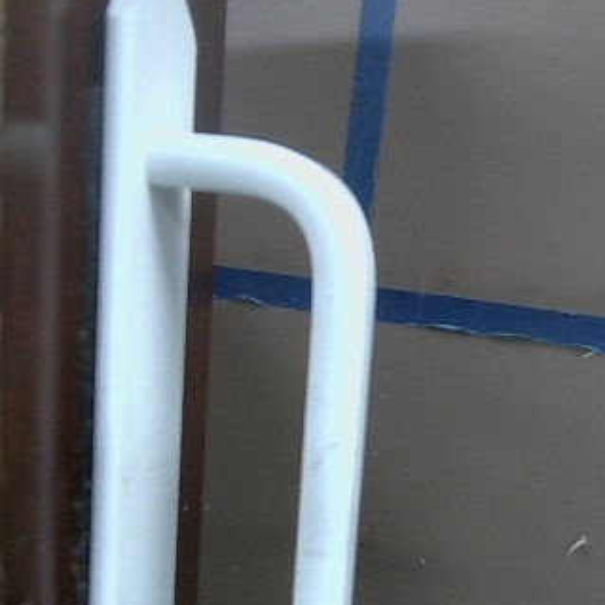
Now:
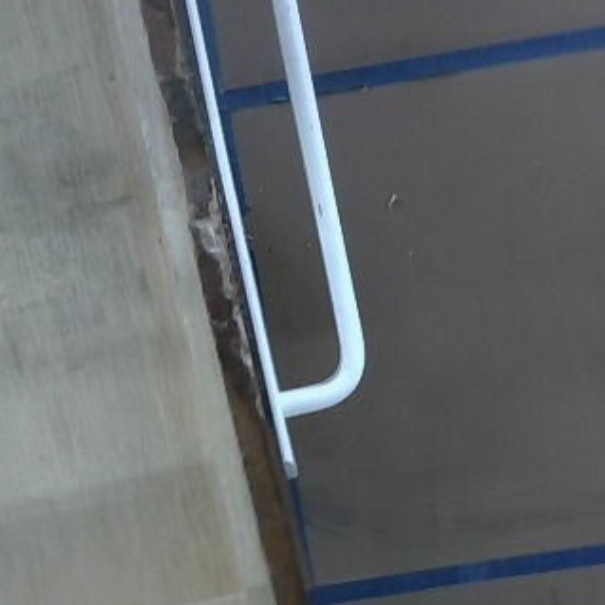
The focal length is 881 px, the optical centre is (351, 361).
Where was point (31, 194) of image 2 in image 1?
out of view
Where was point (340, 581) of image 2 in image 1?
out of view
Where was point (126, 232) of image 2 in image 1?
out of view
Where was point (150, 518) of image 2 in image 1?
out of view
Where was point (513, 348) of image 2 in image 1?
out of view
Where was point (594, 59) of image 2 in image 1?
out of view
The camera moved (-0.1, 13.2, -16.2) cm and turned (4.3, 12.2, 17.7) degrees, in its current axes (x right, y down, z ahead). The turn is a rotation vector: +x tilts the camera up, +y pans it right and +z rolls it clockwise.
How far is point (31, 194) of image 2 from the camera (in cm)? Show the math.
Same point in image 1: out of view, so can't triangulate
Depth ≈ 30.6 cm
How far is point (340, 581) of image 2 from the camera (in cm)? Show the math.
Same point in image 1: out of view, so can't triangulate
Depth ≈ 43.0 cm
